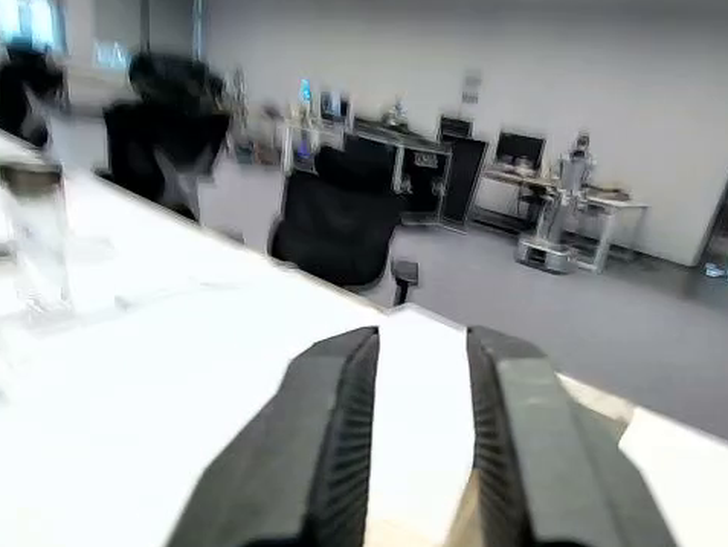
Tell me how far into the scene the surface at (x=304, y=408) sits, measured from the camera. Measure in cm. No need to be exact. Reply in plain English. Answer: The surface at (x=304, y=408) is at a depth of 6cm.
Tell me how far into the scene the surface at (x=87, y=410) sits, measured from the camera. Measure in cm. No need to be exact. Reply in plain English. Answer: The surface at (x=87, y=410) is at a depth of 45cm.
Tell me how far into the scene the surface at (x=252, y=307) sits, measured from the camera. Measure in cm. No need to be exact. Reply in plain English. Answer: The surface at (x=252, y=307) is at a depth of 71cm.
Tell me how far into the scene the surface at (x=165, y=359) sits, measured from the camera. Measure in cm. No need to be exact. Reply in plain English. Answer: The surface at (x=165, y=359) is at a depth of 54cm.
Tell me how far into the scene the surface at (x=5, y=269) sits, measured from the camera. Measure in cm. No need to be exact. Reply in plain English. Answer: The surface at (x=5, y=269) is at a depth of 68cm.
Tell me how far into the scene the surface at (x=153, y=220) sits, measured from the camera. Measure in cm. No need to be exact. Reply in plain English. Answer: The surface at (x=153, y=220) is at a depth of 103cm.
